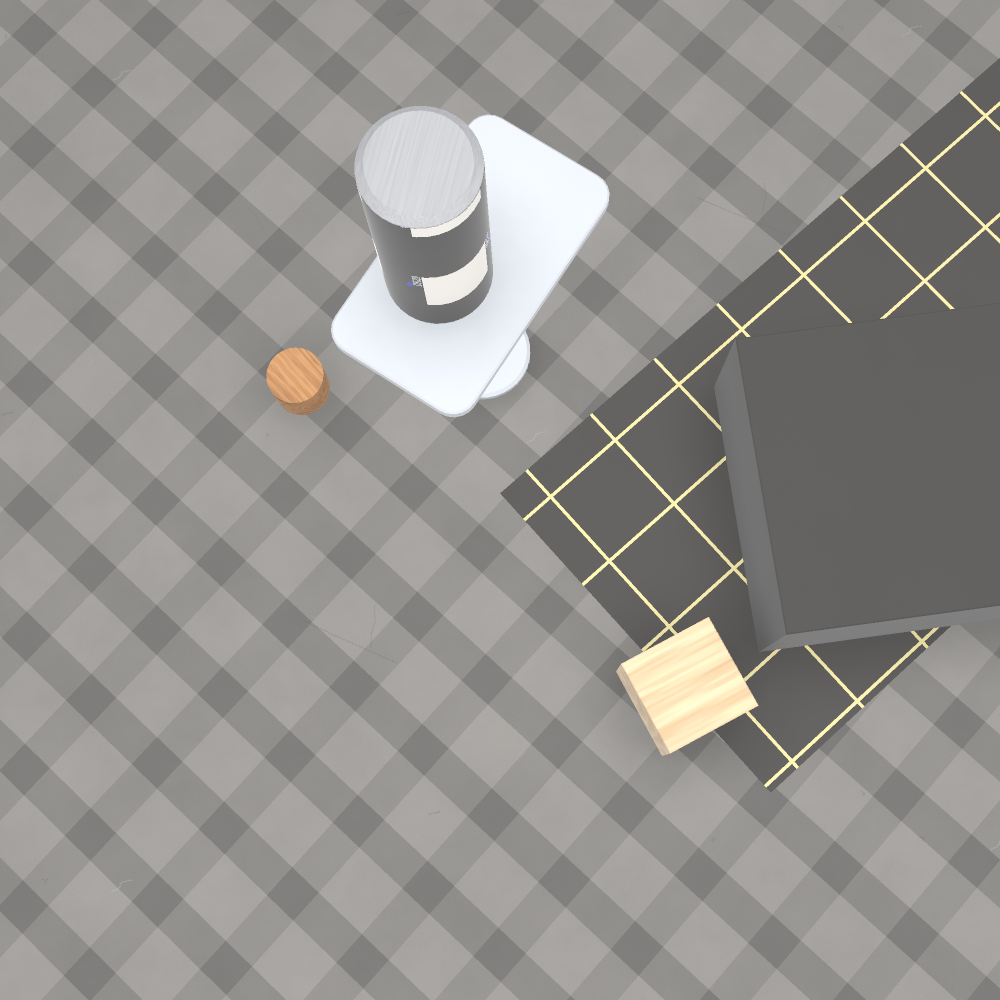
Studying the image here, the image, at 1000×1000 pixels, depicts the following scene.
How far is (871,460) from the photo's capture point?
0.775 metres

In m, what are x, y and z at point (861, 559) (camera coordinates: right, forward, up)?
(0.186, 0.765, -0.031)

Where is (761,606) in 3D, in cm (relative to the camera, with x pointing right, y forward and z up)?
(14.4, 82.3, -5.9)

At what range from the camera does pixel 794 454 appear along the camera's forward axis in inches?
30.58

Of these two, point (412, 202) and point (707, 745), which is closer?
point (412, 202)

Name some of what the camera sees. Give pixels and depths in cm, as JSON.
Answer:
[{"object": "cylinder", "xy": [298, 381], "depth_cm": 86.3}, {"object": "cube", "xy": [686, 686], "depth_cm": 79.8}]

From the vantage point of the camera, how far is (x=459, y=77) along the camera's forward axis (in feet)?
3.043

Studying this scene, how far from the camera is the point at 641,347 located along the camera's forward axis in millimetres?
891

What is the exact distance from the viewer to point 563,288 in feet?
2.951

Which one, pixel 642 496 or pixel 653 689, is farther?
pixel 642 496

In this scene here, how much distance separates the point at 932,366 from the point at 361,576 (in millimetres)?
340

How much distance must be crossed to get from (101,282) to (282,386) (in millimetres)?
142

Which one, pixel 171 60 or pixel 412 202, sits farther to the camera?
pixel 171 60

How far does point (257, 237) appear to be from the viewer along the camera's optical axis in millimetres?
910

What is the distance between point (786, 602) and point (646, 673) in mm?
88

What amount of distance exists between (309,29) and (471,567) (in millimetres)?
357

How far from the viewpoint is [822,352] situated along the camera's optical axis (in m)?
0.787

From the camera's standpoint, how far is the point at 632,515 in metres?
0.872
